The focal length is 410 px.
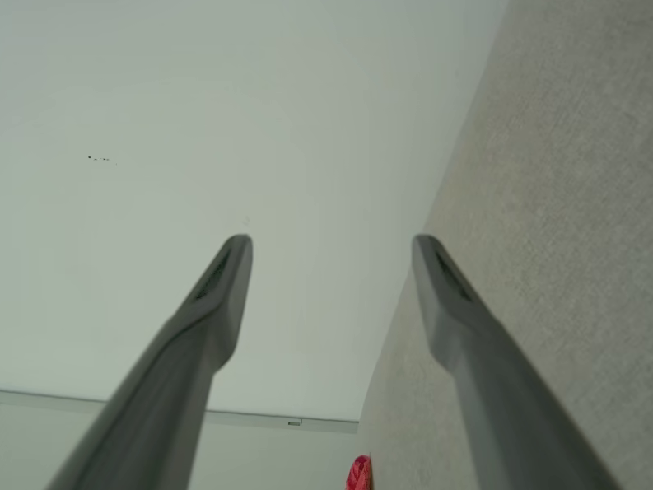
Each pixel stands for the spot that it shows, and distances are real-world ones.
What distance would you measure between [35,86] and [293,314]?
24.22 inches

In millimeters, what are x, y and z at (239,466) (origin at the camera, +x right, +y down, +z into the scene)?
(-223, 562, 1042)

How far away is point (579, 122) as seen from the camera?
0.217m

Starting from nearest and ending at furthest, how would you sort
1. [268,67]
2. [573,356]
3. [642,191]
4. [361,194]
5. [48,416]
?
[642,191] → [573,356] → [268,67] → [361,194] → [48,416]

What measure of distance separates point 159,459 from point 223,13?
0.584m

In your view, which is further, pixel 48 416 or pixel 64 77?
pixel 48 416

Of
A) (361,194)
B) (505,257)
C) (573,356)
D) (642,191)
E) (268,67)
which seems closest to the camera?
(642,191)

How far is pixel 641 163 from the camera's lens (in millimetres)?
176

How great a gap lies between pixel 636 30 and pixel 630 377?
162 mm

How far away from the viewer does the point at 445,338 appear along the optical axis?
0.275 feet

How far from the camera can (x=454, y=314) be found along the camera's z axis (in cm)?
8.3

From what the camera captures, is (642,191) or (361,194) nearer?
(642,191)

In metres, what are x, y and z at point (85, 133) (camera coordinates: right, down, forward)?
(-0.392, -0.181, 0.636)

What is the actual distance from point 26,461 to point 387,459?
0.880 metres

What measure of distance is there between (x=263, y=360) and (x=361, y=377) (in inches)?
9.71

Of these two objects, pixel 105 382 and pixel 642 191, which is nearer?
pixel 642 191

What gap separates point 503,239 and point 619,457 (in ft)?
0.478

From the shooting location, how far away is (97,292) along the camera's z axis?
860 mm

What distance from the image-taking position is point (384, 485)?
50.9 cm

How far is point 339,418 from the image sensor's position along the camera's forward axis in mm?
1157

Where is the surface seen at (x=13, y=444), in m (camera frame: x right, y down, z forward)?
(-0.729, 0.465, 0.926)

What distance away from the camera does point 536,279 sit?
0.793 feet

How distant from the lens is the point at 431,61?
55.1 cm
